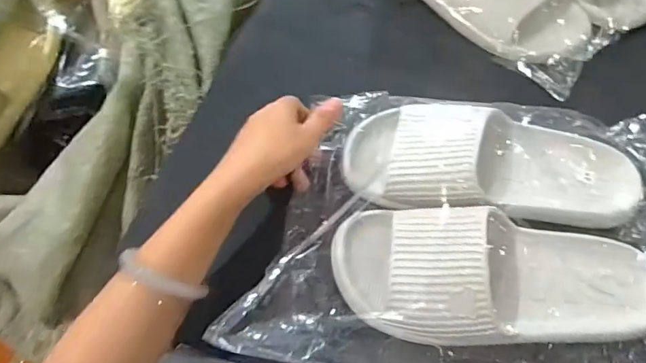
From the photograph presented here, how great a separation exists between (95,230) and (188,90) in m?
0.181

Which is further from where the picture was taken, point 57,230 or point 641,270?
point 57,230

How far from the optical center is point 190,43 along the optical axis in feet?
1.868

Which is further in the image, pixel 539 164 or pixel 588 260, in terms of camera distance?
pixel 539 164

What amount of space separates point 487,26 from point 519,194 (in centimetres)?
18.7

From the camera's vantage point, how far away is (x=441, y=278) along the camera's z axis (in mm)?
357

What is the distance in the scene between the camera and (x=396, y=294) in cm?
36.9

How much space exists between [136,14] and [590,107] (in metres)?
0.520

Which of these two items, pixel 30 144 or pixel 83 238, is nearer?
pixel 83 238

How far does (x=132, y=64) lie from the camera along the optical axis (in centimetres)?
55.3

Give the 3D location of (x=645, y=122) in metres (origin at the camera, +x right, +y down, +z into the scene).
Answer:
(0.286, -0.052, 0.399)

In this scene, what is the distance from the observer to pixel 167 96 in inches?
21.51

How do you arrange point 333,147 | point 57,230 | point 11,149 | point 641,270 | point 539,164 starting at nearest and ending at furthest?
point 641,270 < point 539,164 < point 333,147 < point 57,230 < point 11,149

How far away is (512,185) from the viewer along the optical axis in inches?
16.28

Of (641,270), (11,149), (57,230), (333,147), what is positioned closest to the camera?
(641,270)

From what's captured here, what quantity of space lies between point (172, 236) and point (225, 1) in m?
0.322

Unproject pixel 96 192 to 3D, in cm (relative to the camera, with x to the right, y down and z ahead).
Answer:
(-23.5, 1.1, 53.8)

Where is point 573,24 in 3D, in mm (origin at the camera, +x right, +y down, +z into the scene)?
(257, -161, 468)

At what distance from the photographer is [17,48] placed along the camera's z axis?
0.709 m

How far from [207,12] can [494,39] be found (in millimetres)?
323

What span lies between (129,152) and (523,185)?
1.351 ft

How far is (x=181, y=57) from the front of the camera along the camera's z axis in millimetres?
563

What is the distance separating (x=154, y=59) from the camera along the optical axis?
554 mm
